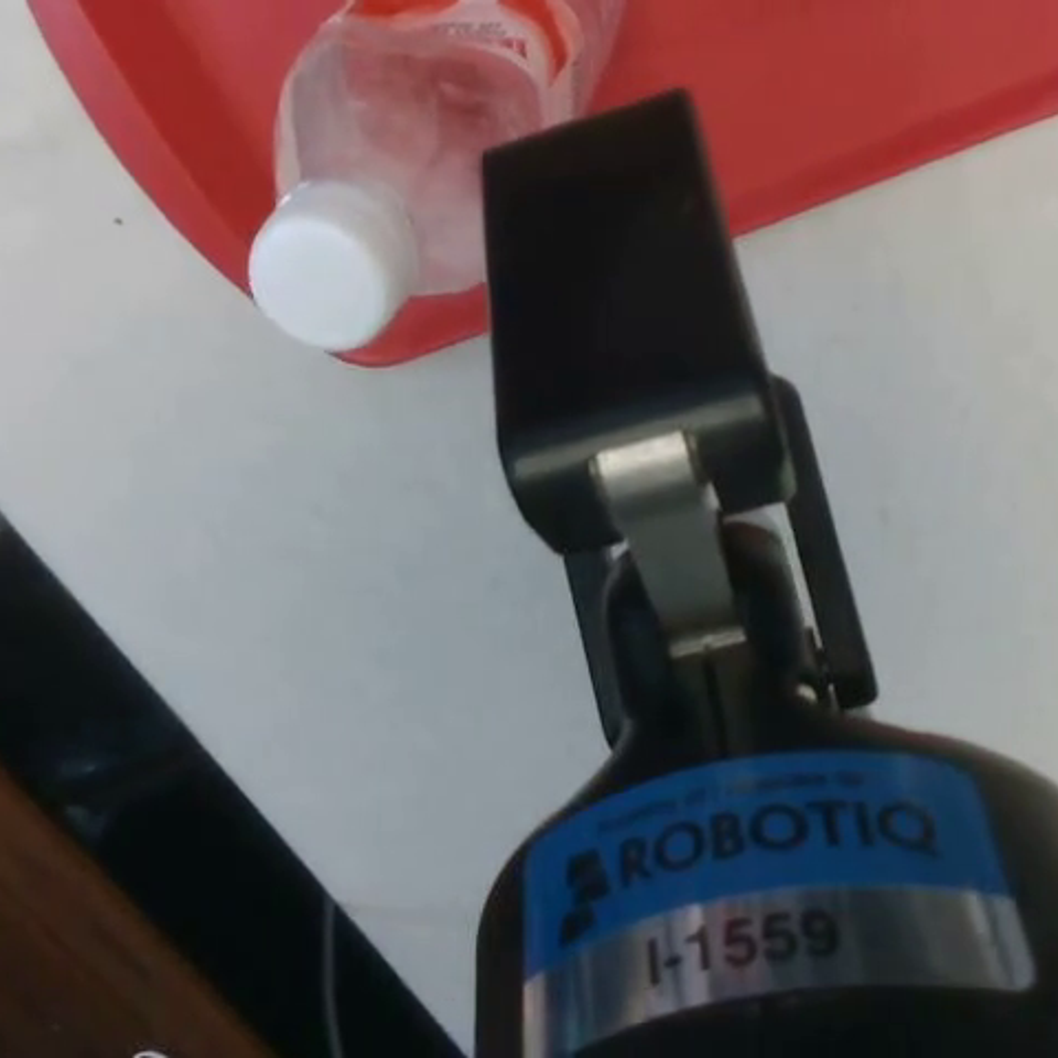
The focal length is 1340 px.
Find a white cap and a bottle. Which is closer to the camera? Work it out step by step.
White cap: at (333, 263), depth ~ 27.3 cm
Bottle: at (402, 89), depth ~ 30.2 cm
Depths: 27.3 < 30.2
Answer: white cap
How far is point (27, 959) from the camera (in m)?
1.00
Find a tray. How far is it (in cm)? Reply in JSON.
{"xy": [823, 98], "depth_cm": 45.4}
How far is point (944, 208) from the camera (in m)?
0.47
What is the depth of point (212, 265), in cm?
52.0
